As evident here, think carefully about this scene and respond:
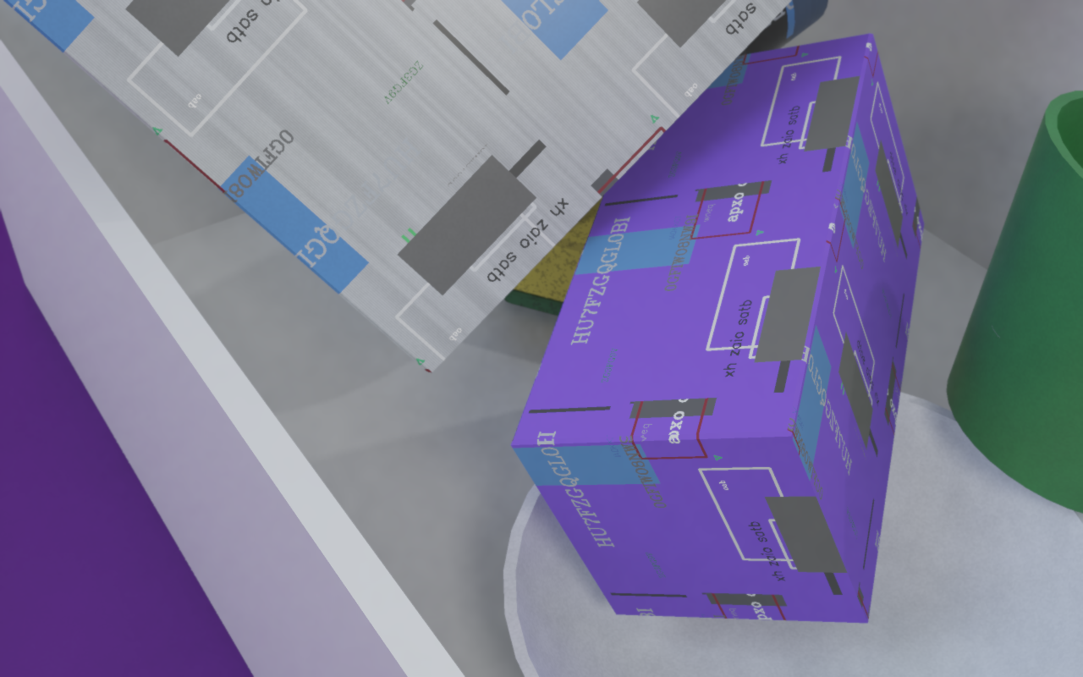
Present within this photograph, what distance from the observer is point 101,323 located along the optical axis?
358 millimetres

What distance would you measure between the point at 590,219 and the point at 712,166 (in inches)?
4.84

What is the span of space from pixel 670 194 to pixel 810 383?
0.075m

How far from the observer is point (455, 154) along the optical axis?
314 millimetres

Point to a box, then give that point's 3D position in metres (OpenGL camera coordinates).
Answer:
(739, 349), at (0.042, -0.002, -0.283)

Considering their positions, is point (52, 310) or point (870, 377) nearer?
point (870, 377)

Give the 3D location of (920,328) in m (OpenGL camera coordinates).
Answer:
(0.130, 0.003, -0.457)

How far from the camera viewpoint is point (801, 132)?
32.8 centimetres

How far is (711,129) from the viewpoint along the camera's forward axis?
343 mm

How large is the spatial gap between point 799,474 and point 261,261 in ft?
0.904

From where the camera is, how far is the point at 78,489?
408mm

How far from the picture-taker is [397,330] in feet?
1.060

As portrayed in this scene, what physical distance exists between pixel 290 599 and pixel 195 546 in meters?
0.098

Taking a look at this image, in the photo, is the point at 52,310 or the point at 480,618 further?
the point at 52,310

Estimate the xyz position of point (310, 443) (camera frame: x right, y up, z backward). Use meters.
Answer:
(-0.072, -0.033, -0.418)

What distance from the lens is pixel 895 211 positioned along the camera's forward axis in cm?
35.7

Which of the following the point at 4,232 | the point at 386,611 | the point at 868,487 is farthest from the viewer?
the point at 4,232

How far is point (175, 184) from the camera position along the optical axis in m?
0.491
